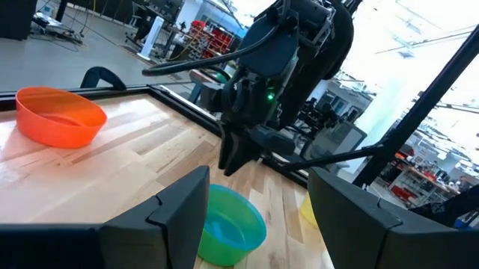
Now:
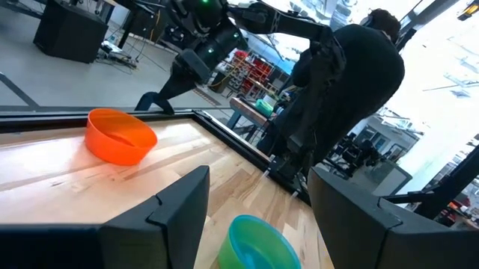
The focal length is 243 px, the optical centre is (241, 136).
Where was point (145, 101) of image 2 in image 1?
[91, 77]
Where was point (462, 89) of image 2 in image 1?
[408, 50]
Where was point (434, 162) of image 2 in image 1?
[385, 120]
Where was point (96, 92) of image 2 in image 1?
[35, 73]
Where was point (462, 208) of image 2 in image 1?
[408, 158]
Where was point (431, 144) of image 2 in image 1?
[383, 103]
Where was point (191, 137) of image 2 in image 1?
[148, 112]
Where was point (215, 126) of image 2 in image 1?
[173, 100]
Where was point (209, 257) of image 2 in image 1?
hidden
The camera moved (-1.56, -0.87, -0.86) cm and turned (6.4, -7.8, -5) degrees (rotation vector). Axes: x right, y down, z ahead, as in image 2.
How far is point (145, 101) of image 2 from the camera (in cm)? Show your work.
In image 1: (91, 77)
Lens distortion: small
With the camera's turn undone = (91, 77) rotated by (-6.4, 7.8, 5) degrees = (140, 98)
Parallax in x = 140 − 145 = -5 px, too small to triangulate
Estimated depth ≈ 68.7 cm
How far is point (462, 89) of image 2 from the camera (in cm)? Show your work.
In image 1: (408, 50)
Lens distortion: small
With the camera's turn undone = (408, 50) rotated by (-6.4, 7.8, 5) degrees = (462, 89)
Parallax in x = 462 − 462 = 0 px, too small to triangulate
Estimated depth ≈ 391.4 cm
